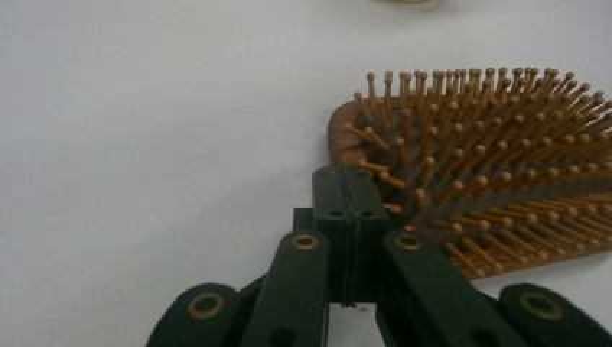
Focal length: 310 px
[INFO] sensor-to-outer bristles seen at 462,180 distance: 10.7 cm.
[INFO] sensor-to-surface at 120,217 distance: 10.9 cm.
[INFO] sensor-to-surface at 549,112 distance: 11.9 cm.
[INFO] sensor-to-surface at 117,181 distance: 11.6 cm.
